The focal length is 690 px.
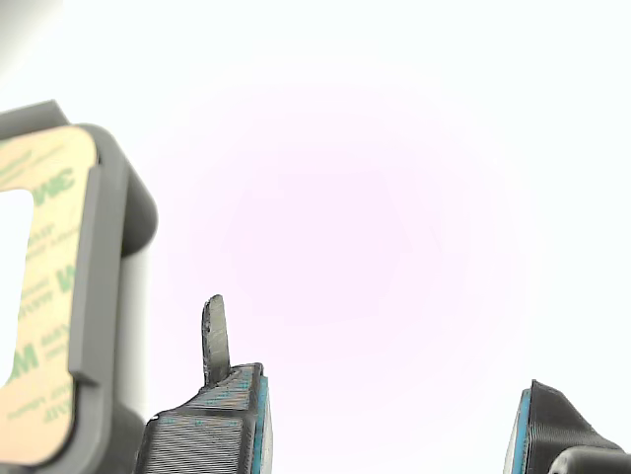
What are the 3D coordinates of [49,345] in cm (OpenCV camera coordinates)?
(-11.0, 3.6, 24.6)

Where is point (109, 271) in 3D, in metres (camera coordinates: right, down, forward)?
(-0.091, 0.008, 0.273)

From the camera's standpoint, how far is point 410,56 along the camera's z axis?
13.49 inches

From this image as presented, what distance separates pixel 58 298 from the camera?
0.835 ft

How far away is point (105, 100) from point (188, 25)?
0.07 m

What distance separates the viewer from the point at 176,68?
36.2 cm

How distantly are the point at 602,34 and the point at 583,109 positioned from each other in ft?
0.20

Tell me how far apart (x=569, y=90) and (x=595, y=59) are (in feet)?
0.10

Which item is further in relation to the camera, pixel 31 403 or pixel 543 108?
pixel 543 108

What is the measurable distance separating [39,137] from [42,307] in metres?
0.09

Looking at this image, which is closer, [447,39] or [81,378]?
[81,378]

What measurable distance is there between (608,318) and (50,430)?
0.23m

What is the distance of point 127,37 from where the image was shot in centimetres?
38.0

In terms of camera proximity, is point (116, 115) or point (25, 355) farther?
point (116, 115)

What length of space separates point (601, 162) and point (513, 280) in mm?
79

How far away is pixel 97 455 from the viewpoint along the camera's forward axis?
0.23 metres

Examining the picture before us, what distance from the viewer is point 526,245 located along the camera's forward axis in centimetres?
28.9

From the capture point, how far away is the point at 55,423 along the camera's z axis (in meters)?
0.23

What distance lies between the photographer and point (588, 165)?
11.87 inches

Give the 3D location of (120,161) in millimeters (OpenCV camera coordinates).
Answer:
(-93, -41, 293)

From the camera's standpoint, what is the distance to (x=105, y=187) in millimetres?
278
